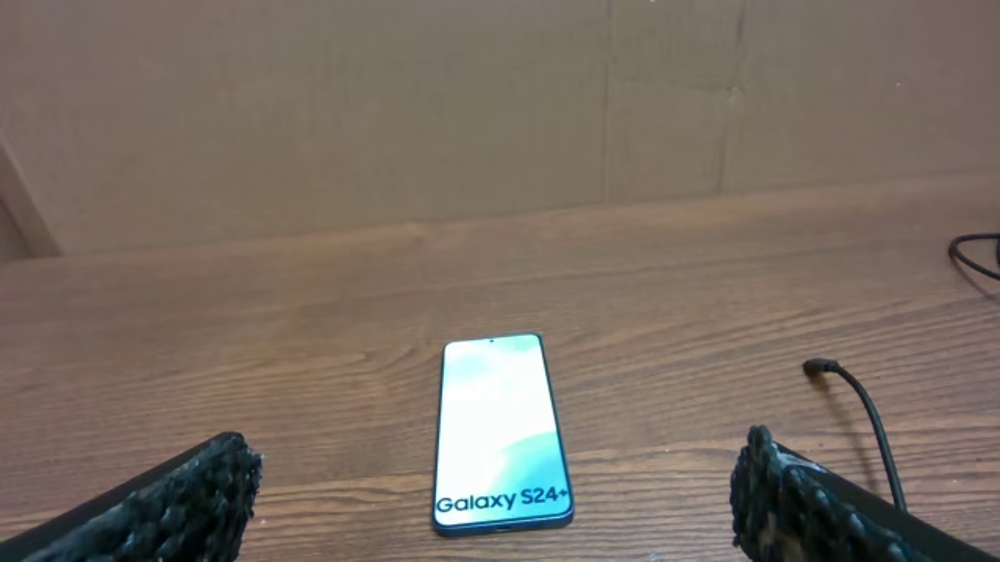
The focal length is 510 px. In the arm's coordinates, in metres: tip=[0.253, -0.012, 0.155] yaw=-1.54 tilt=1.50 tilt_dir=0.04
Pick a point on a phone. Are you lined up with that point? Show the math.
Phone: pixel (502, 475)
Spot straight below the gripper: below the image
Gap right in the image ≈ -0.009 m
Gap up in the image ≈ 0.124 m
Image right, in the arm's axes = (cos(yaw), sin(yaw)) = (cos(-1.54), sin(-1.54)) = (0.031, -1.000)
Image up, in the arm's axes = (-sin(yaw), cos(yaw)) = (1.000, 0.031)
Move = gap right × image right + gap up × image up = -0.009 × (0.031, -1.000) + 0.124 × (1.000, 0.031) = (0.124, 0.013) m
Goal = tip + move = (0.253, -0.012) + (0.124, 0.013) = (0.377, 0.001) m
Distance to move = √(0.124² + 0.013²) = 0.125 m
Lined up (within 0.02 m)? 0.125 ≥ 0.02, so no
